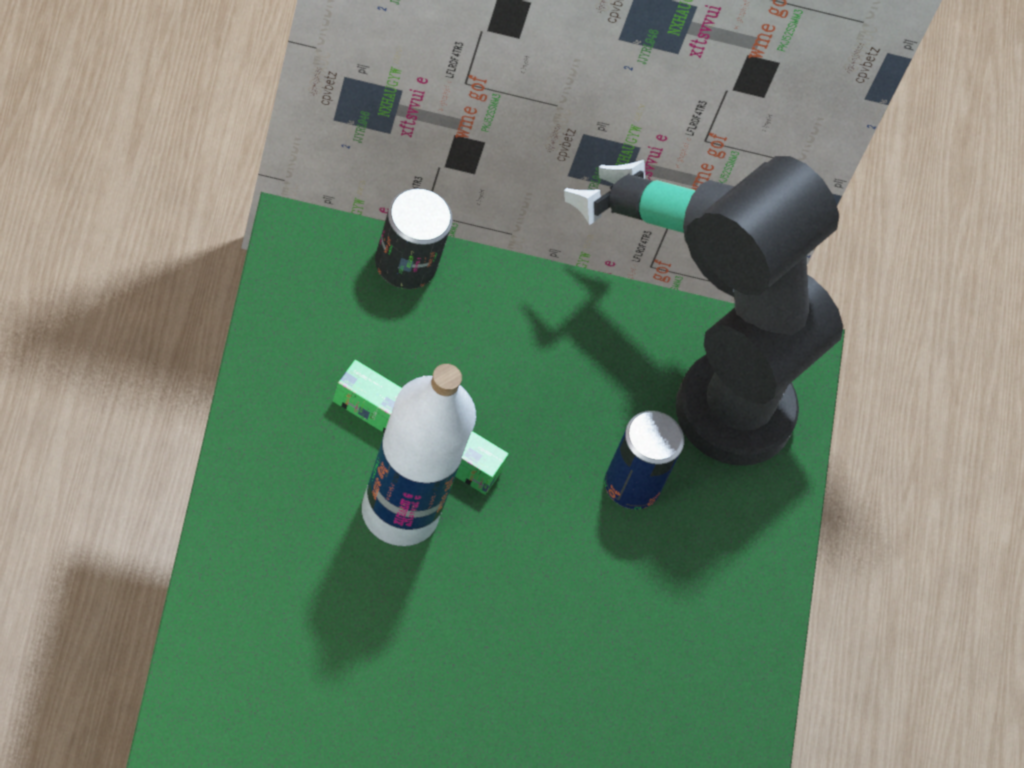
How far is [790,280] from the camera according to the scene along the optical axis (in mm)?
3658

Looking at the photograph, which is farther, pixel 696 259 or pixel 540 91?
pixel 540 91

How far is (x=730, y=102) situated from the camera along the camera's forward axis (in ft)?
13.70

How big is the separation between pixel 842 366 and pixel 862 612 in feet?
1.25

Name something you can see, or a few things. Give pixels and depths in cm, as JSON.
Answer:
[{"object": "bottle", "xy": [419, 457], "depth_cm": 358.2}]

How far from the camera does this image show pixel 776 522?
3865 millimetres

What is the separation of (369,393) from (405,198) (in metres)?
0.23

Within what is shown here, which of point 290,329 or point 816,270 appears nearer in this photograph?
point 290,329

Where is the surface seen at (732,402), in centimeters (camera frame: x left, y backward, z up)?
(-25.0, -383.3, -2.1)

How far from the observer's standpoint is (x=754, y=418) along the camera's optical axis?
3853 millimetres

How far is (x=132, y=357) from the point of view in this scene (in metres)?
4.53

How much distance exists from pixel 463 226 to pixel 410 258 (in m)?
0.65

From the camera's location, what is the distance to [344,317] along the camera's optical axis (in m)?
3.89

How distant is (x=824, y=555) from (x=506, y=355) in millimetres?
840

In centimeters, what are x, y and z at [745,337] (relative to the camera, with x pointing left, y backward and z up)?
(-25.6, -369.9, 5.1)

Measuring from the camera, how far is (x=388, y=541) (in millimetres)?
3757

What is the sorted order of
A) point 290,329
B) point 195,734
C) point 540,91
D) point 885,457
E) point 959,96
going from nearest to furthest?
1. point 195,734
2. point 290,329
3. point 540,91
4. point 885,457
5. point 959,96

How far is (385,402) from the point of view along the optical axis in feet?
12.45
